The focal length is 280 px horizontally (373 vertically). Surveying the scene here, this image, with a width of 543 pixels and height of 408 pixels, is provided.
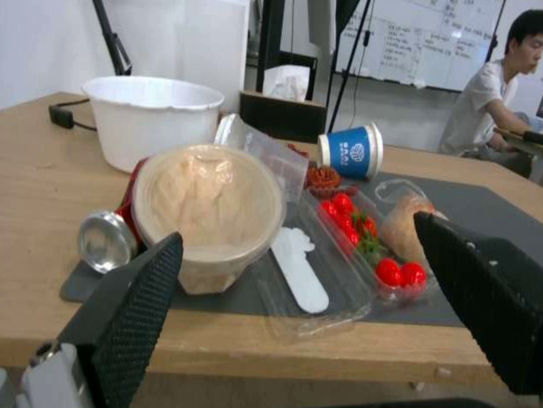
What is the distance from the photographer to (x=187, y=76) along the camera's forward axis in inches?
28.90

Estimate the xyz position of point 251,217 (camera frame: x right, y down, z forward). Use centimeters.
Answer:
(-2.0, 1.2, 30.0)

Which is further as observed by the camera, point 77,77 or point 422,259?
point 77,77

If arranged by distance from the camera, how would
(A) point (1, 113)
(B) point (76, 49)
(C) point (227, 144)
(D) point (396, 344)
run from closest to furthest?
(D) point (396, 344) < (C) point (227, 144) < (A) point (1, 113) < (B) point (76, 49)

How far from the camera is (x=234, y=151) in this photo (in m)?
0.38

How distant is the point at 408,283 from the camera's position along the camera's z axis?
0.964 ft

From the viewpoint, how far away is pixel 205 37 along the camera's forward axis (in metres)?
0.70

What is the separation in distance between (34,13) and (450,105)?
135.77 inches

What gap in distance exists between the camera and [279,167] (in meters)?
0.43

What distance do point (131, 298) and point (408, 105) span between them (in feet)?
11.03

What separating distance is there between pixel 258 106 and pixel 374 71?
2.26m

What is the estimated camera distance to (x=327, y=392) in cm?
106.8

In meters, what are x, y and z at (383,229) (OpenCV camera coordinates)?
(0.154, 0.027, 0.385)

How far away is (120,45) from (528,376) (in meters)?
0.74

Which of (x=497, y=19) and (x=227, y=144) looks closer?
(x=227, y=144)

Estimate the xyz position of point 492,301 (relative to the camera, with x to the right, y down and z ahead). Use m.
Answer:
(0.062, 0.020, 0.077)

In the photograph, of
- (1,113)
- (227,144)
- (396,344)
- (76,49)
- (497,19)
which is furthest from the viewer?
(497,19)

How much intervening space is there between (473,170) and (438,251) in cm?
85.1

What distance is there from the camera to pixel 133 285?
81mm

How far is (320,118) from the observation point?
734 millimetres

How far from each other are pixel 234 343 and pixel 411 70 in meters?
2.92

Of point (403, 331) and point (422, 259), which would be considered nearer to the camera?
point (403, 331)

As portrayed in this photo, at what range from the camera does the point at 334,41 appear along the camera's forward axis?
122.8cm
